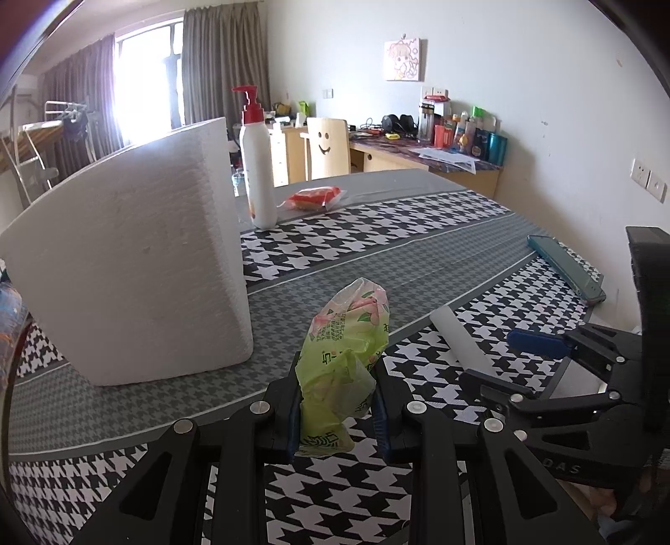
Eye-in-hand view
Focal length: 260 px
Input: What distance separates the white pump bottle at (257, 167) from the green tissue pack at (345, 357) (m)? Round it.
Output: 0.28 m.
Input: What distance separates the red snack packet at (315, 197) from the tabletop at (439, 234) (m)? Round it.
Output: 0.19 m.
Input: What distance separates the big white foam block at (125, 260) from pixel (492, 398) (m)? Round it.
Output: 0.21 m.
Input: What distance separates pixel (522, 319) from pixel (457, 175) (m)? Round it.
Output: 0.66 m.
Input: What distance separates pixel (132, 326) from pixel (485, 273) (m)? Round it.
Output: 0.34 m.
